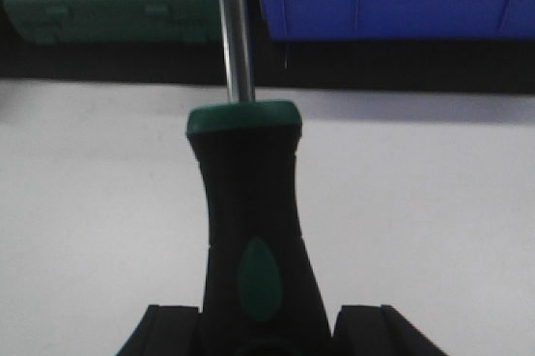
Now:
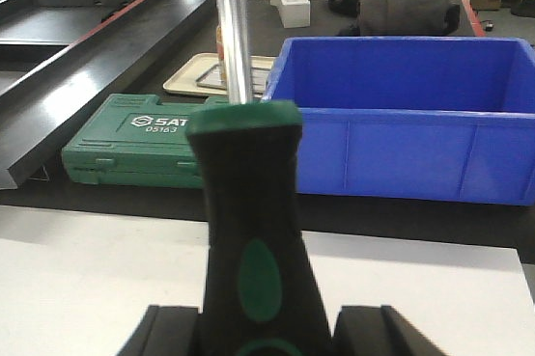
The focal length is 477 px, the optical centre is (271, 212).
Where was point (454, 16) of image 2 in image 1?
out of view
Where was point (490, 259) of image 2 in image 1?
[530, 111]
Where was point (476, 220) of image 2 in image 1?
[517, 63]
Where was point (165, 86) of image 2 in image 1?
out of view
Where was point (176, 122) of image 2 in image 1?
out of view
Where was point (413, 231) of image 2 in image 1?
[439, 82]
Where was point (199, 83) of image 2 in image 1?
out of view
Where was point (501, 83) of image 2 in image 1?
out of view
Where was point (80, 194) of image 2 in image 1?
[37, 58]
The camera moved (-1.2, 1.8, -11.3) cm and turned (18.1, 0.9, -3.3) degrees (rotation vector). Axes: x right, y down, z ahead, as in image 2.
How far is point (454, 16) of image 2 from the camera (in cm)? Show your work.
Match in image 1: out of view, so can't triangulate
Estimated depth: about 136.9 cm
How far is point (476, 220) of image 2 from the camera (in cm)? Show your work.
Match in image 1: (517, 63)
Lens distortion: small
Without the rotation = (517, 63) rotated by (-18.1, -0.9, 3.3) degrees = (501, 232)
Shift in x = 501 - 476 = 25 px
Pixels from centre = 501 - 271 = 230 px
Depth = (focal length * move right - pixels from centre * move ahead) / shift = (477 * (-1.2) - 230 * (-11.3)) / 25 = (-572.4 - (-2599)) / 25 = 2026.6 / 25 = 81.1 cm
